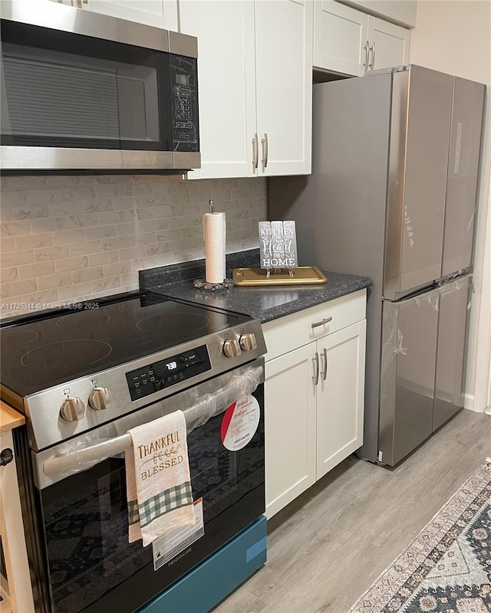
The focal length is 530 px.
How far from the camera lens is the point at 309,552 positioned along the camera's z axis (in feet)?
6.57

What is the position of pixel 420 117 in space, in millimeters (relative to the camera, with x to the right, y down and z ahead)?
(718, -778, 2186)

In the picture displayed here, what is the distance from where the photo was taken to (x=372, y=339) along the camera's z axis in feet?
7.88

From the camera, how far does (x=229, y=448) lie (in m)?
1.66

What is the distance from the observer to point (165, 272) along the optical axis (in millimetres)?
2195

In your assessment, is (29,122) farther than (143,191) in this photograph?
No

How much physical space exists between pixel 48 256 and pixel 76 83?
634 millimetres

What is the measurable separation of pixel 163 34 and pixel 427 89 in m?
1.17

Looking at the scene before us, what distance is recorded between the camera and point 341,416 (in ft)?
7.63

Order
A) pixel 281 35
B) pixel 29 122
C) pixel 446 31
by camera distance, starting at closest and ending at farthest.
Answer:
pixel 29 122 < pixel 281 35 < pixel 446 31

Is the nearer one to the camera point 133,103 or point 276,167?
point 133,103

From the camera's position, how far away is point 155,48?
156 cm

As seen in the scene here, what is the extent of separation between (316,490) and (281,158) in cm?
146

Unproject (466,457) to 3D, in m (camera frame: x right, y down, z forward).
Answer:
(1.09, 0.74, 2.62)

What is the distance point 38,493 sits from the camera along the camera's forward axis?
119cm

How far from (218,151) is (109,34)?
0.60 metres

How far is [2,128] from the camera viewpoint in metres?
1.29

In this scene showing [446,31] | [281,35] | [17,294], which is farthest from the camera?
[446,31]

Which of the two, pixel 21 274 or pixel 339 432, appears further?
pixel 339 432

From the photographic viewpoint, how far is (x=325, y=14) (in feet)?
7.40

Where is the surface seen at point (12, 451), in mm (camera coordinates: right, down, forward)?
(-525, 328, 1198)

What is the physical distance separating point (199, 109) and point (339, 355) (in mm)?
1124

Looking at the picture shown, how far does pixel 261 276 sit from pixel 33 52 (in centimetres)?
122
